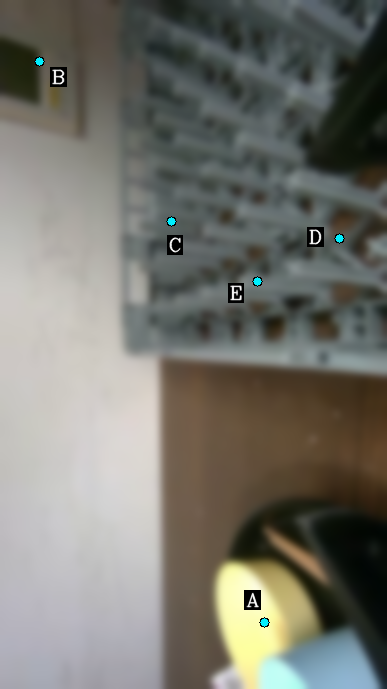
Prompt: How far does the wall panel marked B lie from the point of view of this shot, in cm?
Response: 52.5 cm

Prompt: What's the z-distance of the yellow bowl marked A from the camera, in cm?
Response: 36.6 cm

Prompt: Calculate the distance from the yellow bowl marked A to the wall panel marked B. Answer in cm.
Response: 80.3 cm

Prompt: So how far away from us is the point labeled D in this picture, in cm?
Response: 26.3 cm

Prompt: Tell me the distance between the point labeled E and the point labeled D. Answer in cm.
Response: 6.9 cm

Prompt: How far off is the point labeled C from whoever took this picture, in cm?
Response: 49.3 cm

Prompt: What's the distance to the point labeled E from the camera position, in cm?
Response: 26.7 cm

